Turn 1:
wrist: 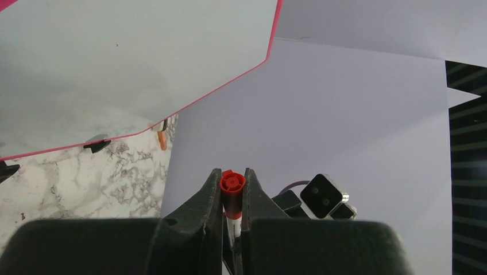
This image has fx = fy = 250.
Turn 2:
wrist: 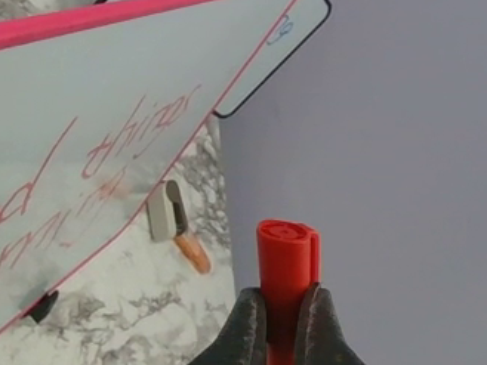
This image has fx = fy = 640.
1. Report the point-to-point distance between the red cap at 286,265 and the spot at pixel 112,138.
0.23 metres.
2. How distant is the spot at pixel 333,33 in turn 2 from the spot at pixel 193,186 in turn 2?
0.30 metres.
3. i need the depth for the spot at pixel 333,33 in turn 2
0.91 metres.
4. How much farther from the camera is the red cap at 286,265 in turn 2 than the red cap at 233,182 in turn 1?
0.02 metres.
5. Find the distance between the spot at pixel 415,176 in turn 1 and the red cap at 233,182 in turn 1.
0.89 metres.
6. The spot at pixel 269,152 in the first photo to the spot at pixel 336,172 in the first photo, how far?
0.23 metres.
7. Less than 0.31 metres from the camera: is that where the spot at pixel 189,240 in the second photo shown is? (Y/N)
N.
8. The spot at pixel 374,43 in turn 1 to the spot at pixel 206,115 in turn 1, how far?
0.63 metres.
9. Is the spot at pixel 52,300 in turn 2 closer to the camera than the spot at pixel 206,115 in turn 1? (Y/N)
Y.
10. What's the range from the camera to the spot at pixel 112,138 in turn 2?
0.35 metres.
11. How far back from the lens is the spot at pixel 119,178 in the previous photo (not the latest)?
0.51 metres.
